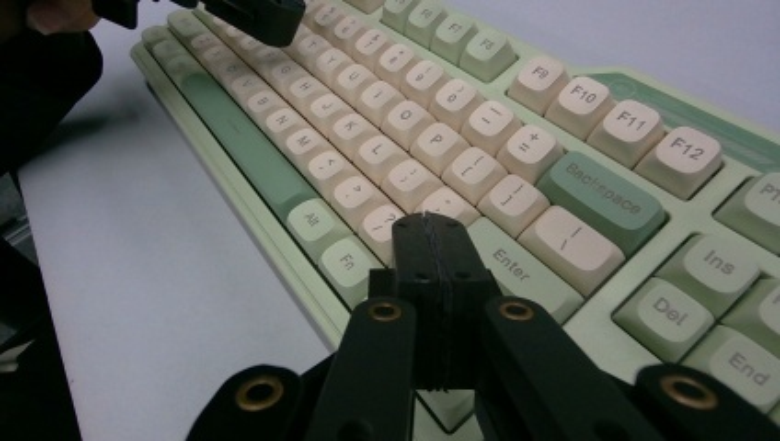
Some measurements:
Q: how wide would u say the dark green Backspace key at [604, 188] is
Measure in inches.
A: approximately 0.7 in
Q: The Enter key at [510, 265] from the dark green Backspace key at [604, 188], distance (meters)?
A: approximately 0.039 m
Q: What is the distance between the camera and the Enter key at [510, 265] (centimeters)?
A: approximately 12.3 cm
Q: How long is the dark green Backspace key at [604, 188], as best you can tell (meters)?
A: approximately 0.036 m
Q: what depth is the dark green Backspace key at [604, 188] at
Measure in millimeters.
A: approximately 125 mm
